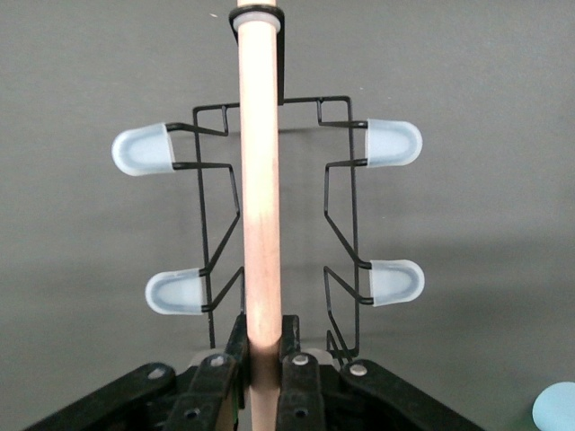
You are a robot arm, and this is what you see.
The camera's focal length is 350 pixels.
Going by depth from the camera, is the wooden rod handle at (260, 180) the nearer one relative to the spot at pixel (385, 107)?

yes

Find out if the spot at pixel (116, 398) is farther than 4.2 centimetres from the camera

yes

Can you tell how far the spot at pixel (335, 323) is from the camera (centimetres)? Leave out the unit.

39.9

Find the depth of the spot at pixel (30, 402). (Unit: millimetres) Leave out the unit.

402

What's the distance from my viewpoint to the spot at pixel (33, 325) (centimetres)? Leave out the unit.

38.7

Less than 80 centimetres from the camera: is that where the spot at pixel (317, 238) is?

yes

